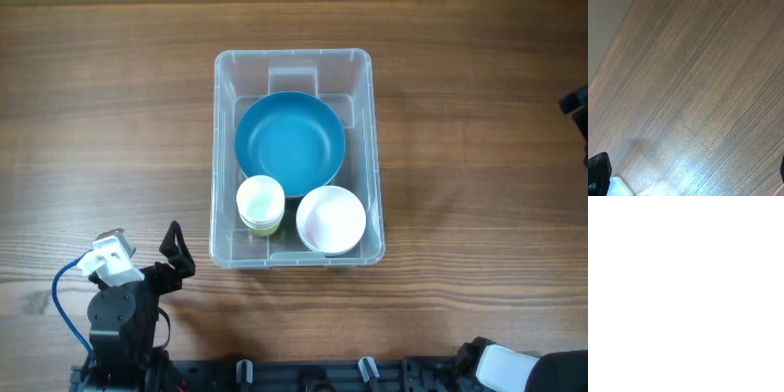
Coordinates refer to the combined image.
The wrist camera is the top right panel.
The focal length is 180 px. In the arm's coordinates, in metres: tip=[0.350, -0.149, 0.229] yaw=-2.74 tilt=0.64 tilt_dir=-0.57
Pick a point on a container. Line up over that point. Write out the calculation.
Container: pixel (616, 188)
Where the gripper would land: (753, 127)
Error right in the image ≈ -0.302 m
Error up in the image ≈ -0.151 m
Image right, in the arm's axes = (cos(yaw), sin(yaw)) = (cos(-2.74), sin(-2.74)) = (-0.920, -0.391)
Image up, in the arm's axes = (-sin(yaw), cos(yaw)) = (0.391, -0.920)
Move = error right × image right + error up × image up = -0.302 × (-0.920, -0.391) + (-0.151) × (0.391, -0.920) = (0.219, 0.257) m
New position = tip + move = (0.350, -0.149) + (0.219, 0.257) = (0.569, 0.108) m
Distance to move = √(0.219² + 0.257²) = 0.338 m
Lined up before the move (within 0.02 m)? 0.338 ≥ 0.02, so no
